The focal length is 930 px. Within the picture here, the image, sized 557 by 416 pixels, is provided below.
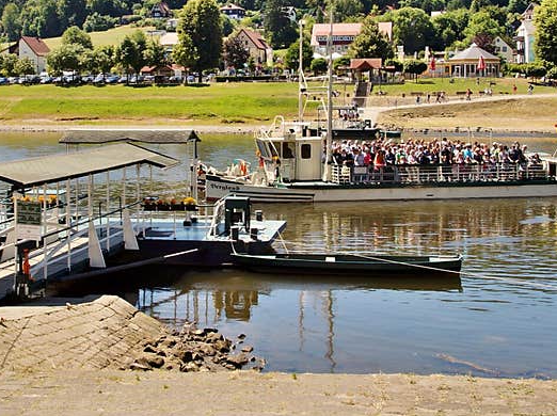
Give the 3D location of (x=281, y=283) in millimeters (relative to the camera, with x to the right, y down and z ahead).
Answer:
(69, 2132, 26726)

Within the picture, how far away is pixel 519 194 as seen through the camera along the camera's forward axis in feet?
150

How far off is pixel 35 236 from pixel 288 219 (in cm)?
1766

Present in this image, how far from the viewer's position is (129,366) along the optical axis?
16456mm

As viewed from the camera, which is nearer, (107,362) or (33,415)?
(33,415)

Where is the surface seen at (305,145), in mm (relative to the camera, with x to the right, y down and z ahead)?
(1272, -2926, 43759)

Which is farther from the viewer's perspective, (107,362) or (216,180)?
(216,180)

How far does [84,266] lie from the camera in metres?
25.0

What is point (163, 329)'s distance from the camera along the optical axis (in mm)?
20197

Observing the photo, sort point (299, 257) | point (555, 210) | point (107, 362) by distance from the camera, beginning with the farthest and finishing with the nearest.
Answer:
point (555, 210) > point (299, 257) > point (107, 362)

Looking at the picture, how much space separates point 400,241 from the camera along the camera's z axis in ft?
112

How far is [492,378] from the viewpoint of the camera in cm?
1733

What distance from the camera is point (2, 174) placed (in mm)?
19665

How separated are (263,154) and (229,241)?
17425 mm

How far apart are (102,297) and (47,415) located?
918 centimetres

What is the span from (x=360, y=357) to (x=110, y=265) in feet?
32.4

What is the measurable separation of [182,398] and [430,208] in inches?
1228

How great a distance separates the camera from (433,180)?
149 ft

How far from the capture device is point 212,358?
17.8m

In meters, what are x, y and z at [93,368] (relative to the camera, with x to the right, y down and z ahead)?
(-3.16, 2.73, 15.95)

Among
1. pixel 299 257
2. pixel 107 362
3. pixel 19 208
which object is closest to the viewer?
pixel 107 362

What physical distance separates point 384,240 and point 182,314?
12.6 m

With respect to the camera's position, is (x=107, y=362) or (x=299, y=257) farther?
(x=299, y=257)
